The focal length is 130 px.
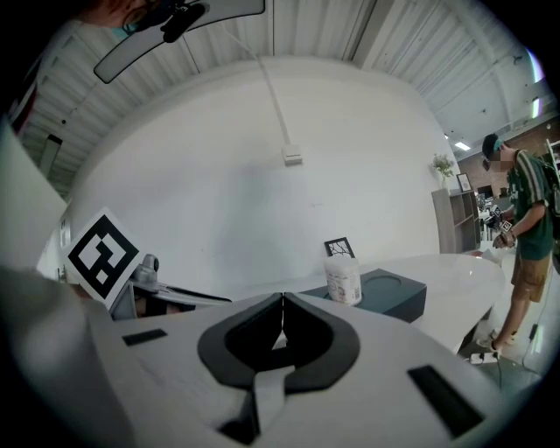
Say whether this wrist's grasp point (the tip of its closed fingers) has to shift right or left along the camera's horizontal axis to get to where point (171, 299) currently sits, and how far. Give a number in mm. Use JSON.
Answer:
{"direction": "left", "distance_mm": 100}

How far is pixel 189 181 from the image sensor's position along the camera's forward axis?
0.599 meters

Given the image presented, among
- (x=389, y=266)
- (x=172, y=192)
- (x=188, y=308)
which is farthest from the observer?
(x=172, y=192)

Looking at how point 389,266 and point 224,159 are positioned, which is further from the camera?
point 224,159

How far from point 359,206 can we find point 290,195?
1.163 feet

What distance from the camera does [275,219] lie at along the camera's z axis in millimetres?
598

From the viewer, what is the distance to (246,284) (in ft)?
1.891

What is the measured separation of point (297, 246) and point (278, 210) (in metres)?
0.186

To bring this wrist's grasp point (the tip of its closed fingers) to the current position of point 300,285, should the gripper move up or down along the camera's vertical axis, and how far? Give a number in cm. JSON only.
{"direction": "down", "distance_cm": 18.7}

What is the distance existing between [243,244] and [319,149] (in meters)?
0.619

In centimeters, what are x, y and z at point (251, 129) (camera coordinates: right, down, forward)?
(-16.5, -53.1, 62.4)

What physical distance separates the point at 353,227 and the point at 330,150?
16.66 inches

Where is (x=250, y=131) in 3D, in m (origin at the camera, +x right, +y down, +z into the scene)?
(-0.168, -0.512, 0.623)

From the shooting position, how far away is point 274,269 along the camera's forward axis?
58.5 centimetres

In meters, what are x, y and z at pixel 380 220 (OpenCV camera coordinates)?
(0.530, -0.024, 0.613)

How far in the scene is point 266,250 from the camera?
0.589 m

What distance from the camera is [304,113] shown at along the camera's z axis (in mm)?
641

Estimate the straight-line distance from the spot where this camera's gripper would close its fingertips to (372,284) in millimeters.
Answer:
259

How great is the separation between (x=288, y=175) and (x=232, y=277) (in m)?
0.556

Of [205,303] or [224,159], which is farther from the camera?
[224,159]

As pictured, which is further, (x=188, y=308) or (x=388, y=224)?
(x=388, y=224)

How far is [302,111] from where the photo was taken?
0.642 m

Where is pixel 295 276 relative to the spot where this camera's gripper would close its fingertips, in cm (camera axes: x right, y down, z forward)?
(7.1, 18.2, 48.0)

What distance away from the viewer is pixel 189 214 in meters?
0.589

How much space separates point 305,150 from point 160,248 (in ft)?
3.111

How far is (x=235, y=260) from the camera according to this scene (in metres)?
0.582

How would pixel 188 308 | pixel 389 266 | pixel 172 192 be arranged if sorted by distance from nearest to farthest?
1. pixel 188 308
2. pixel 389 266
3. pixel 172 192
